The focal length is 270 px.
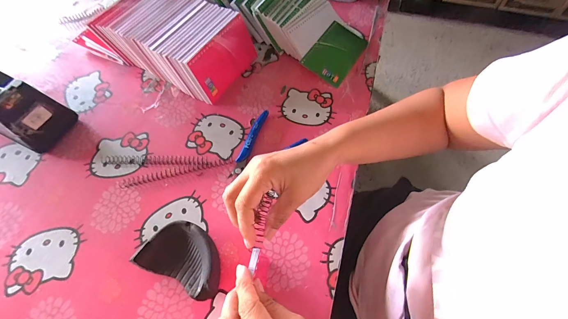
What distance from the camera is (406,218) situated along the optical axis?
386 mm

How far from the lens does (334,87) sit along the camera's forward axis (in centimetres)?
45.9

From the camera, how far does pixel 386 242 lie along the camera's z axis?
37.8cm

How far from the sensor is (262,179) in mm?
244

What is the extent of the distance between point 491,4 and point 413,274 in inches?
77.59

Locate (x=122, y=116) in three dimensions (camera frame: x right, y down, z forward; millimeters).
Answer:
(-261, -69, 434)

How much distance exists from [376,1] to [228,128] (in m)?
0.443

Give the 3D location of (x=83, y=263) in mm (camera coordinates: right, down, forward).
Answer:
(-246, 128, 330)

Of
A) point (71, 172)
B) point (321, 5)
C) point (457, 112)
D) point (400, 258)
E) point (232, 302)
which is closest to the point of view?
point (232, 302)

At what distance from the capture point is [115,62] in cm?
48.8

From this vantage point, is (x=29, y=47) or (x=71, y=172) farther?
(x=29, y=47)

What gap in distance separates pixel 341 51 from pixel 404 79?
1303 millimetres

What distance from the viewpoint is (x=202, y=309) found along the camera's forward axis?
30.6cm

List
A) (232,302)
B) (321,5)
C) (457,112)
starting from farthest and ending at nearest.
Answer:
(321,5) > (457,112) > (232,302)

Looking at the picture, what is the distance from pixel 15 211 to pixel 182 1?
0.397 m

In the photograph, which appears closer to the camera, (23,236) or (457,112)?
(457,112)

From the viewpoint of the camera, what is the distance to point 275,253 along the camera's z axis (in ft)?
1.097

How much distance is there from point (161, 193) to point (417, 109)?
35.3 centimetres

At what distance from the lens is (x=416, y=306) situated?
10.98 inches

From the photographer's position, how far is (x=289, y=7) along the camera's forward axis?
0.468 m

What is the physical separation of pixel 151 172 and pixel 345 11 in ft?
1.548

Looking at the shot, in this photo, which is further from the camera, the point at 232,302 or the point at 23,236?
the point at 23,236

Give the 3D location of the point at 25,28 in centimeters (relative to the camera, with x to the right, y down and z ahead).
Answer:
(-51.3, -26.0, 53.4)
